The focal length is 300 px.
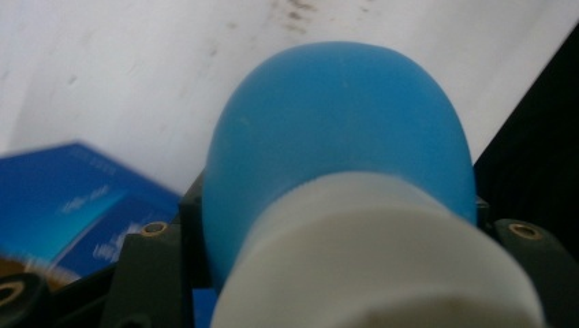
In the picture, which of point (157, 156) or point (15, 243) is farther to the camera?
point (157, 156)

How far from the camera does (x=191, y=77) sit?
297 millimetres

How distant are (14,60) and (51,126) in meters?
0.07

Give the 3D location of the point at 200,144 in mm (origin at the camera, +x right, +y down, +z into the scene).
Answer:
(-95, -21, 313)

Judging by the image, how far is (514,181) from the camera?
33.2 centimetres

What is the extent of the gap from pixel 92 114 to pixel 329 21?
0.26m

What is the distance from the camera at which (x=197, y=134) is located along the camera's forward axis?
0.31 meters

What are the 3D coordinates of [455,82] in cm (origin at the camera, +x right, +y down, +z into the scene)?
(16.5, -8.2, 29.4)

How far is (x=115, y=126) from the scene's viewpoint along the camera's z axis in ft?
1.02

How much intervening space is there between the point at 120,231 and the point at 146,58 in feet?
0.56

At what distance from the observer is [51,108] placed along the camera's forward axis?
307 mm

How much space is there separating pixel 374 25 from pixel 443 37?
67 mm

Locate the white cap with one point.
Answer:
[376,260]

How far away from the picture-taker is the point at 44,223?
0.20 m

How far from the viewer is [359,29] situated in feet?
0.93

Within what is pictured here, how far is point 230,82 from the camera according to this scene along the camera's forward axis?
11.71 inches

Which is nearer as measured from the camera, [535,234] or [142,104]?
[535,234]

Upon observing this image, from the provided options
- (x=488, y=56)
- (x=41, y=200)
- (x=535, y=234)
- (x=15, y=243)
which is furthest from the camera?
(x=488, y=56)
